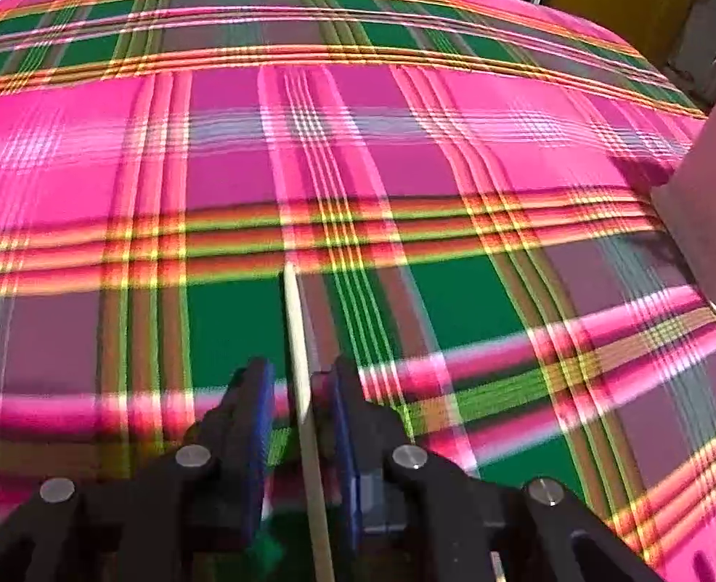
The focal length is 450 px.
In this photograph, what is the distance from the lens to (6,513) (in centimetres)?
8.4

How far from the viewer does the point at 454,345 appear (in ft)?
0.49

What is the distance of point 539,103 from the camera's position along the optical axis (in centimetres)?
25.9

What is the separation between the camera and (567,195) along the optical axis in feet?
0.68

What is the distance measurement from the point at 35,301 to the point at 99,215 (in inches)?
1.65

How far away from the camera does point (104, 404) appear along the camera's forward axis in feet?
0.36

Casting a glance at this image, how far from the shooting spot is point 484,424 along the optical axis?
0.443 ft

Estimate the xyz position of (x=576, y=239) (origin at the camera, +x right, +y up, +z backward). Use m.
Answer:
(0.104, 0.022, -0.191)

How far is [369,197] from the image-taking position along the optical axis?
6.96 inches

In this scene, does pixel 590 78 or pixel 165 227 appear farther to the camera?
pixel 590 78

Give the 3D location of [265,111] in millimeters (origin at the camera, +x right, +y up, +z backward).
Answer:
(-43, 85, -196)

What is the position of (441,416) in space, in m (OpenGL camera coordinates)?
(0.027, -0.039, -0.134)

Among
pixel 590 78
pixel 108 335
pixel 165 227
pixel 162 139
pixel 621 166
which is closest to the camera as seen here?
pixel 108 335

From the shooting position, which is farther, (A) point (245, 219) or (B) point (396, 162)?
(B) point (396, 162)

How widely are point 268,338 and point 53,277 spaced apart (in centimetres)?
7.9

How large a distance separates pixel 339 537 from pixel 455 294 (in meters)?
0.09

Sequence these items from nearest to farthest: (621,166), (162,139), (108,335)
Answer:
1. (108,335)
2. (162,139)
3. (621,166)

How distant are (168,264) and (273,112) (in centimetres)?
9.8

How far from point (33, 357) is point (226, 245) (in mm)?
77

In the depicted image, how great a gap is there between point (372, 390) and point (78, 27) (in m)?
0.30

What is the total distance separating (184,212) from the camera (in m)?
0.15

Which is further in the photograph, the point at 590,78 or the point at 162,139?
the point at 590,78

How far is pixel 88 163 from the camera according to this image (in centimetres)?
15.7
